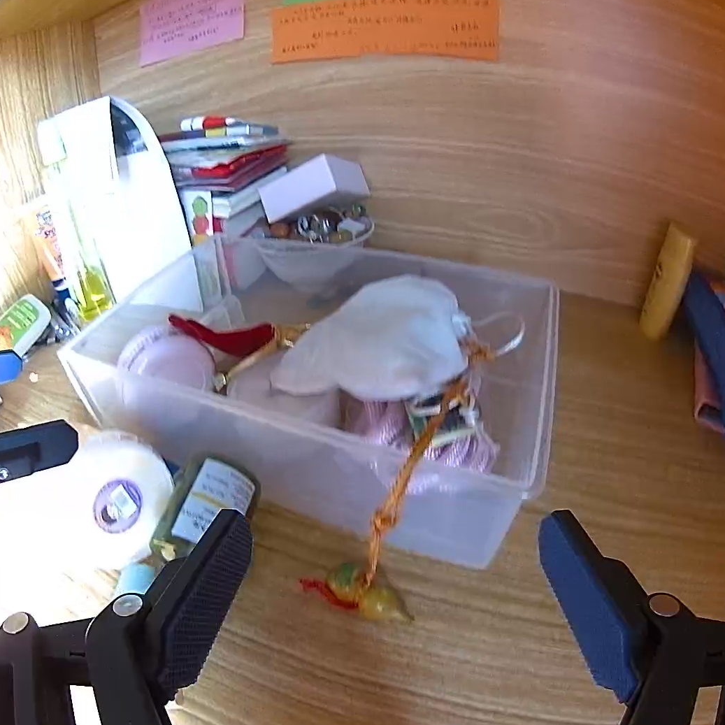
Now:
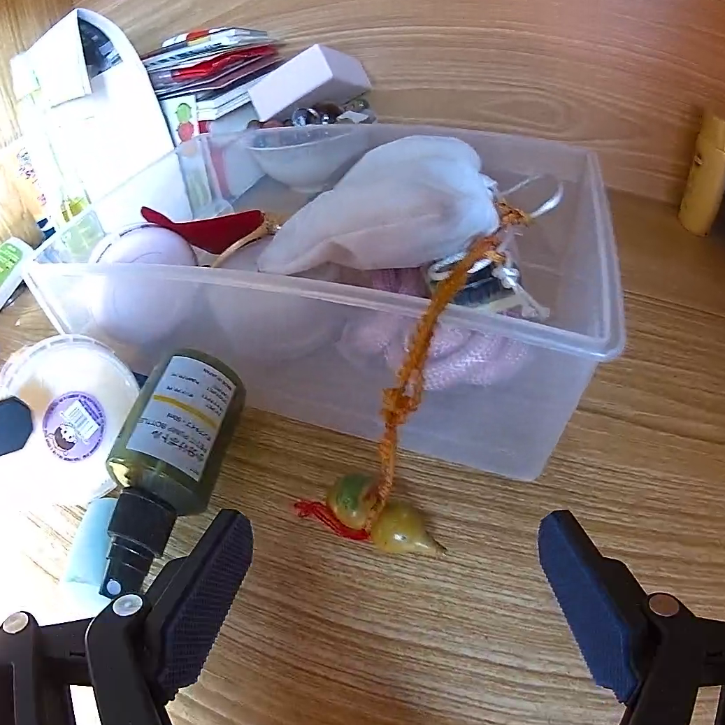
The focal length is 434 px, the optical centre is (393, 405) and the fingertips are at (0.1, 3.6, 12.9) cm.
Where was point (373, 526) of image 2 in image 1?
[361, 599]
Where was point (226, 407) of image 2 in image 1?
[248, 504]
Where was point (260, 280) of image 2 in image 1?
[278, 416]
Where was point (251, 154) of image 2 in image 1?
[258, 253]
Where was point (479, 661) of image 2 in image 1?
[437, 700]
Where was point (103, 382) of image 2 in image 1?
[140, 470]
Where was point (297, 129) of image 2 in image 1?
[302, 244]
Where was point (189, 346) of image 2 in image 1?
[214, 448]
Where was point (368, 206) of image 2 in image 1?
[363, 352]
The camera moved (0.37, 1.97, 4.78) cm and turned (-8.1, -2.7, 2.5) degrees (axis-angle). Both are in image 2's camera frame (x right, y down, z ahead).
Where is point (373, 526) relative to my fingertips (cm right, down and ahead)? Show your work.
Same point in image 1: (361, 599)
Lens distortion: too large to triangulate
Estimated depth ≈ 13.4 cm
Right of the camera = (x − centre x) × depth / focal length = (373 − 393) × 13.4 / 434 = -0.6 cm
Down from the camera = (y − centre y) × depth / focal length = (526 − 405) × 13.4 / 434 = 3.7 cm
Offset = (right, down, depth) − fingertips = (-0.6, 3.7, 13.4) − (0.1, 3.6, 12.9) = (-0.7, 0.1, 0.5) cm
Between the fingers? yes
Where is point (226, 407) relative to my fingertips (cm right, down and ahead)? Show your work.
Same point in image 1: (248, 504)
Lens distortion: small
With the camera's turn undone = (248, 504) rotated by (8.1, 2.7, -2.5) degrees = (276, 446)
Shift in x = 276 − 226 = 50 px
Pixels from centre = 276 − 393 = -117 px
Depth = (focal length × move right − pixels from centre × move ahead) / shift = (434 × 0.37 − (-117) × 4.78) / 50 = (160.58 − (-559.26)) / 50 = 719.84 / 50 = 14.4 cm
Right of the camera ≈ -5.9 cm
Down from the camera ≈ 0.1 cm
Offset = (right, down, depth) − fingertips = (-5.9, 0.1, 14.4) − (0.1, 3.6, 12.9) = (-6.0, -3.5, 1.5) cm
Between the fingers? no
